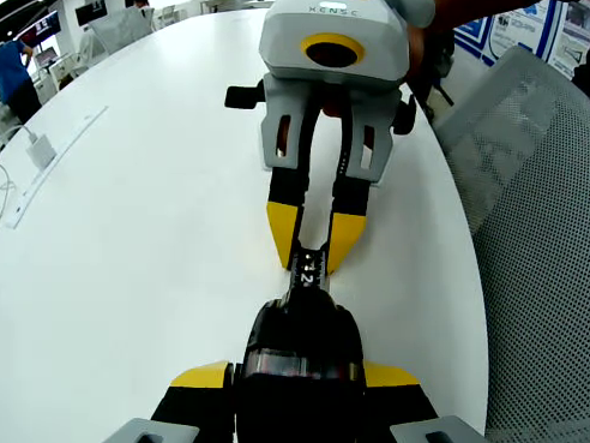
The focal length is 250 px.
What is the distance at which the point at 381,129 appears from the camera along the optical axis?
0.469ft

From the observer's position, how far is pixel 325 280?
17.2cm

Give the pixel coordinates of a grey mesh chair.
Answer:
(559,237)

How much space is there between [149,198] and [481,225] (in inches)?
13.93

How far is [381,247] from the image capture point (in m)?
0.198

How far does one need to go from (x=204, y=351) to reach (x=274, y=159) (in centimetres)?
13.6

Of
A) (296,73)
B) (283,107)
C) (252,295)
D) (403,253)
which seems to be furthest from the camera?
(403,253)

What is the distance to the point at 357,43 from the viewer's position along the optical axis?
0.284 feet

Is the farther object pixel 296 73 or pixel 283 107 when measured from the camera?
pixel 283 107

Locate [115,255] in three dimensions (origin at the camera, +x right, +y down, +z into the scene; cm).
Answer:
(-16.3, 2.7, 18.9)

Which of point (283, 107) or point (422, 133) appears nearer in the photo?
point (283, 107)

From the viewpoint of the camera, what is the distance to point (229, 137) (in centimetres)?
28.1

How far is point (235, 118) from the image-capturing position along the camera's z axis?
0.307 metres

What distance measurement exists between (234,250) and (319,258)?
0.219ft

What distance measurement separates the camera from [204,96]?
1.154 ft

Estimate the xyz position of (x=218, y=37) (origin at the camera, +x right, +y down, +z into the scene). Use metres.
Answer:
(-0.245, -0.581, 0.627)

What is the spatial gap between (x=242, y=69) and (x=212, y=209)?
350mm

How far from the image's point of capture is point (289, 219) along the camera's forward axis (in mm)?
167
